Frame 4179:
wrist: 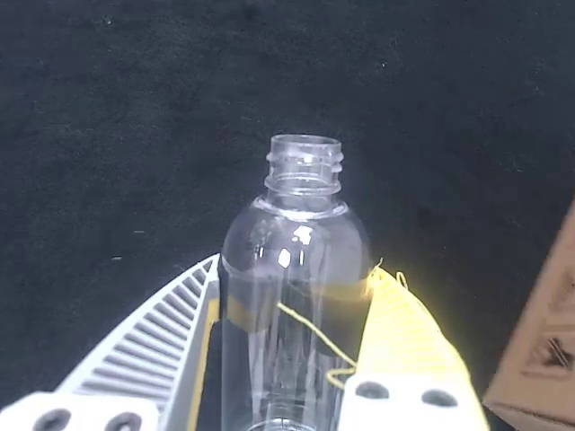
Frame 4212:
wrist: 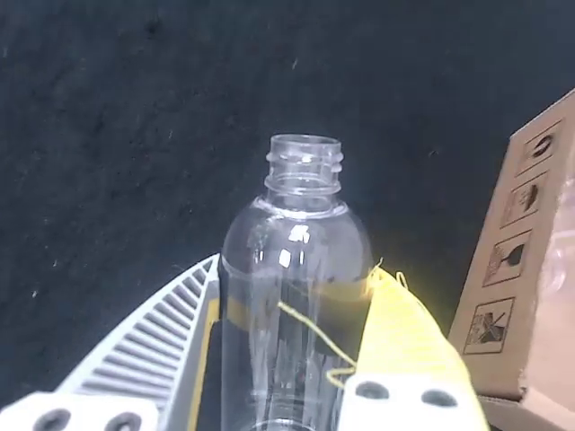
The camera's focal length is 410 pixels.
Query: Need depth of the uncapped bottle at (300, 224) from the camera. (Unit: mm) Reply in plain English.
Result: That's 112 millimeters.
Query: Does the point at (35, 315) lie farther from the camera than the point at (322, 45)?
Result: no
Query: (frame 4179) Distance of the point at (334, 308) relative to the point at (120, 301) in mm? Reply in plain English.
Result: 90 millimeters
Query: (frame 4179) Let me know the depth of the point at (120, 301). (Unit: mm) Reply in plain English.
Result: Roughly 157 millimeters.
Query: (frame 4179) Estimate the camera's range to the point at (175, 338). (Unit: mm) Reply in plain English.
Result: Somewhere near 97 millimeters.
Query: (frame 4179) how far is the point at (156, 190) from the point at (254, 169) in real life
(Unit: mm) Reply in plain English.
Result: It comes to 43 millimeters.
